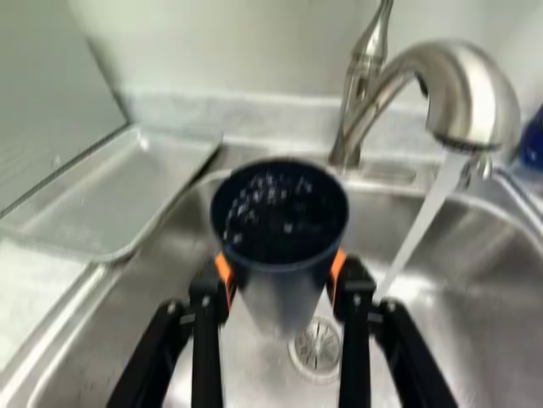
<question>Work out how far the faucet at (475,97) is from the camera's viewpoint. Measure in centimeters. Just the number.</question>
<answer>11.8</answer>
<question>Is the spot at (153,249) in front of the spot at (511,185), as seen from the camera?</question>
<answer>Yes</answer>
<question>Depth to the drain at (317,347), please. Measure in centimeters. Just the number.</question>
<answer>38.1</answer>
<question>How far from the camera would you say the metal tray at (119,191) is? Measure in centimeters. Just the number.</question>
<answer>35.1</answer>
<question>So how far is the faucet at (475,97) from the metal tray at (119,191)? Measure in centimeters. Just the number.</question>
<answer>46.1</answer>
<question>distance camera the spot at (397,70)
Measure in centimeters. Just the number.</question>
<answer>18.9</answer>
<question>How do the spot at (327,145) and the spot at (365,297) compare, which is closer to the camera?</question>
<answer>spot at (365,297)</answer>
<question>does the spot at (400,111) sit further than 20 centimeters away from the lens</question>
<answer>Yes</answer>
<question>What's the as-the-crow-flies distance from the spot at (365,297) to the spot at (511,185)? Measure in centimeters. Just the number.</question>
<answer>44.6</answer>
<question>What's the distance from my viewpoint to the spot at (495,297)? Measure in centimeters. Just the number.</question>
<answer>31.0</answer>
